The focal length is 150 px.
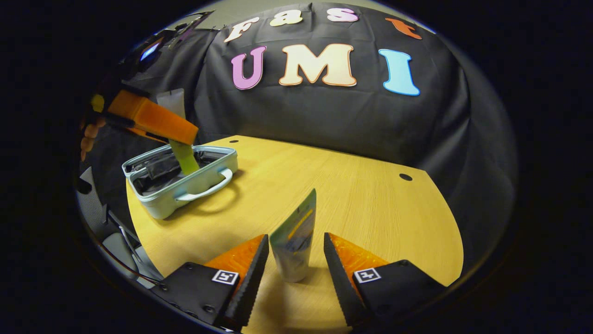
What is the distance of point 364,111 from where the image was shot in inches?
22.41

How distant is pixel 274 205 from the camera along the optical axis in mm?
335

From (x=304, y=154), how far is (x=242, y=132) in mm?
477

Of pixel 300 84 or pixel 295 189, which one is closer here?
pixel 295 189

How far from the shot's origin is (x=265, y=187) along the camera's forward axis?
0.404m

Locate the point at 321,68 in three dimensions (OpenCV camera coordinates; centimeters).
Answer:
(11.7, -54.9, 54.2)

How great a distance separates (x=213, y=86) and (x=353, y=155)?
103.8 cm

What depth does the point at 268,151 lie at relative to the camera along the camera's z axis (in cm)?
66.3

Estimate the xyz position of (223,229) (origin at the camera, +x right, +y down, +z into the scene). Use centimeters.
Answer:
(-14.8, 13.4, 25.3)

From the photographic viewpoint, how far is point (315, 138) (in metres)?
0.720

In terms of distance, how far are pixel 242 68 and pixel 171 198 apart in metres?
0.858

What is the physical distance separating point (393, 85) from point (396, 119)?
0.623 feet

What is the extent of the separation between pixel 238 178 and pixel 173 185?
0.707ft

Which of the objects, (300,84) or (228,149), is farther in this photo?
(300,84)

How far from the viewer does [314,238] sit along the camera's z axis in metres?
0.247

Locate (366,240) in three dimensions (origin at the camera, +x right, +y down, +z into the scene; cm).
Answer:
(13.4, 15.3, 23.4)

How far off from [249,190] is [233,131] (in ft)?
2.245

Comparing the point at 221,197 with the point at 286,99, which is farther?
the point at 286,99

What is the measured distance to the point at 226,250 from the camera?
0.675ft

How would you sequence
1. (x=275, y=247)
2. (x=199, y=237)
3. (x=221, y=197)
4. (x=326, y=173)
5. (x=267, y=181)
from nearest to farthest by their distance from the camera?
(x=275, y=247) < (x=199, y=237) < (x=221, y=197) < (x=267, y=181) < (x=326, y=173)

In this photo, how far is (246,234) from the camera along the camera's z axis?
0.813ft

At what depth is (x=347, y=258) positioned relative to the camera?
0.296 feet

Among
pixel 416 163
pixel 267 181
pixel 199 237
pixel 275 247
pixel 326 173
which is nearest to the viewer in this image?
pixel 275 247
